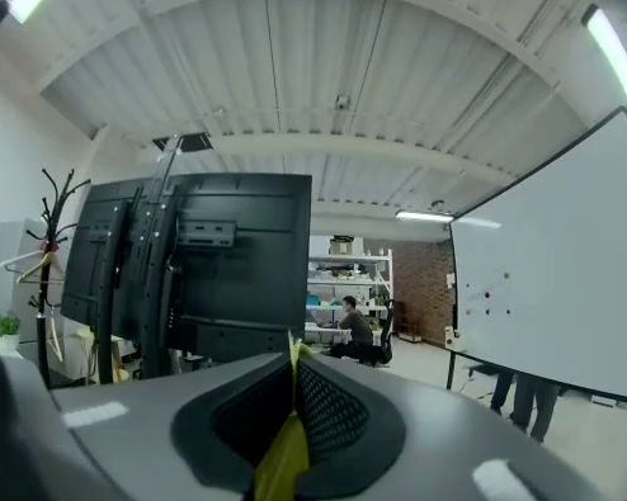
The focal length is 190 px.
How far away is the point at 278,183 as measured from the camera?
0.71 meters

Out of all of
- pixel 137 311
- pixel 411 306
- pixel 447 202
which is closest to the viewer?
pixel 137 311

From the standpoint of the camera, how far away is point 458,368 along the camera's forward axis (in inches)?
92.76

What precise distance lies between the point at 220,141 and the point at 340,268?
2654mm

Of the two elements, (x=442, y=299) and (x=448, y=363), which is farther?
(x=442, y=299)

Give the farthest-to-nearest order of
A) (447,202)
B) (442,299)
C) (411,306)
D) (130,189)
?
(411,306) > (442,299) > (447,202) > (130,189)

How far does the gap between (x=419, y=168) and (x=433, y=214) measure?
2.747 feet

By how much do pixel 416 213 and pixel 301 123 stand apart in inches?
82.73

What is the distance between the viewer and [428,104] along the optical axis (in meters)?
1.42

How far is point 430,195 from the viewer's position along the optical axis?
117.76 inches

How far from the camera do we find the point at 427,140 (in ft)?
6.14

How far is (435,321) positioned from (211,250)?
469.8cm

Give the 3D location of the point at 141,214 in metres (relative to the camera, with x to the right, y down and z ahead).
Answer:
(-0.592, -0.132, 0.514)

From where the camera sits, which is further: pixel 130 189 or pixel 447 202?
pixel 447 202

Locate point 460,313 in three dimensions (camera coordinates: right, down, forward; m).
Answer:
(0.926, 0.384, 1.025)

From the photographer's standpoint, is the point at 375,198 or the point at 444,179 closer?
the point at 444,179

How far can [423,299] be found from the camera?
14.101ft

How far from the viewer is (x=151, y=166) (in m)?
2.00

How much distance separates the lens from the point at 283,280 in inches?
23.93

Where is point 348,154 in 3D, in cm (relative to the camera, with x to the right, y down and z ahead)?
(39.5, -106.4, 200.5)

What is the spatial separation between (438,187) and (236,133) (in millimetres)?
2939

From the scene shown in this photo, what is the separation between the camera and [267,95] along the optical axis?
1.45 metres

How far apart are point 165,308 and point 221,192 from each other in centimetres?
46.1
